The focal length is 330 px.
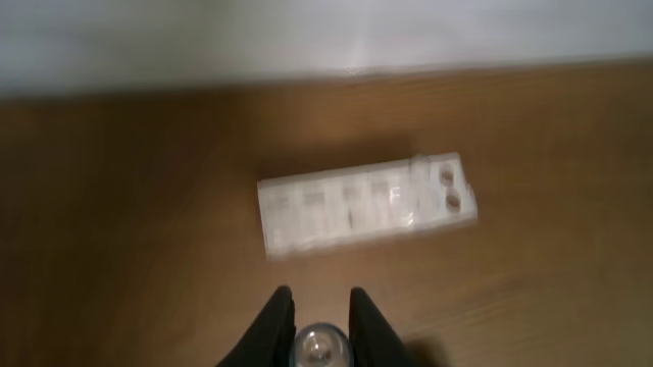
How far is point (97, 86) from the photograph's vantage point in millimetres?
357

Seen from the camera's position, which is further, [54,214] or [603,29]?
[603,29]

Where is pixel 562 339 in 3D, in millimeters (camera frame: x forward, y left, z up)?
(351, -261, -167)

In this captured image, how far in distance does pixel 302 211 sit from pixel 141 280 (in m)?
0.187

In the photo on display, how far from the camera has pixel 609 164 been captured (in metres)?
0.411

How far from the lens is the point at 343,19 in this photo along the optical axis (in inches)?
12.23

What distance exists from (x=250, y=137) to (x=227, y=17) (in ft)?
0.412

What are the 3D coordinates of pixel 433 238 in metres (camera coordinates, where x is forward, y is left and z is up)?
(0.366, -0.126, -0.059)

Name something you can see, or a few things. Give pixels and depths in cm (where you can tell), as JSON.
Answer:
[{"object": "test tube", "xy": [321, 350]}, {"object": "rack", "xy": [363, 204], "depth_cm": 27.4}]

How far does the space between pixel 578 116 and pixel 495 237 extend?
8.18 inches

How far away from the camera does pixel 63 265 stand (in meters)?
0.321

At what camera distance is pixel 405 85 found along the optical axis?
410 millimetres

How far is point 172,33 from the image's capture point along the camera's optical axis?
297mm

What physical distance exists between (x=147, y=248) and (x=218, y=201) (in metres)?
0.084

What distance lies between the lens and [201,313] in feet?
1.061

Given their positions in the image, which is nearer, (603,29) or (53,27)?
(53,27)

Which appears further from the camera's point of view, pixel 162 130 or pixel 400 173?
pixel 162 130

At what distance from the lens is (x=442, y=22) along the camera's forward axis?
33.4 cm
